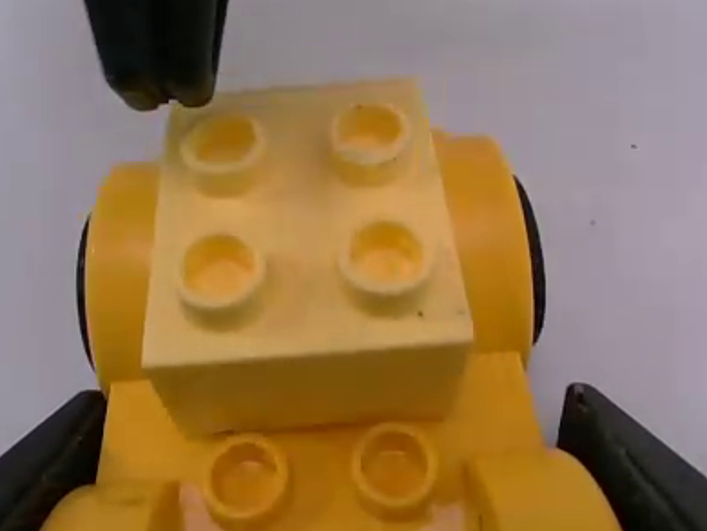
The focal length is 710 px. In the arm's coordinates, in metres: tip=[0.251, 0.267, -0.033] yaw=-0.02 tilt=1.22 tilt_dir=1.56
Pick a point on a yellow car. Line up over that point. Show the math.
Yellow car: at (483, 399)
Spot straight below the gripper: (335, 430)
Gap right in the picture: about 0.018 m
Gap up in the picture: about -0.002 m
Picture right, in the arm's axes = (cos(yaw), sin(yaw)) = (cos(-0.02), sin(-0.02)) = (1.000, -0.020)
Picture up, in the arm's axes = (-sin(yaw), cos(yaw)) = (0.020, 1.000)
Move = gap right * picture right + gap up * picture up = 0.018 * (1.000, -0.020) + (-0.002) * (0.020, 1.000) = (0.018, -0.002) m
Target = tip + move = (0.251, 0.267) + (0.018, -0.002) = (0.269, 0.265) m
Length of the move = sqrt(0.018^2 + (-0.002)^2) = 0.018 m
Lined up to begin with (within 0.02 m)? 0.018 < 0.02, so yes
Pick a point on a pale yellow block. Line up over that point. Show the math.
Pale yellow block: at (305, 352)
Spot straight below the gripper: (335, 430)
Gap right in the picture: about -0.002 m
Gap up in the picture: about -0.005 m, ignoring height (the point only appears above the landing spot because of the viewpoint)
Picture right, in the arm's axes = (cos(yaw), sin(yaw)) = (cos(-0.02), sin(-0.02)) = (1.000, -0.020)
Picture up, in the arm's axes = (-sin(yaw), cos(yaw)) = (0.020, 1.000)
Move = gap right * picture right + gap up * picture up = -0.002 * (1.000, -0.020) + (-0.005) * (0.020, 1.000) = (-0.002, -0.005) m
Target = tip + move = (0.251, 0.267) + (-0.002, -0.005) = (0.249, 0.262) m
Length of the move = sqrt((-0.002)^2 + (-0.005)^2) = 0.005 m
Lined up to begin with (within 0.02 m)? 0.005 < 0.02, so yes
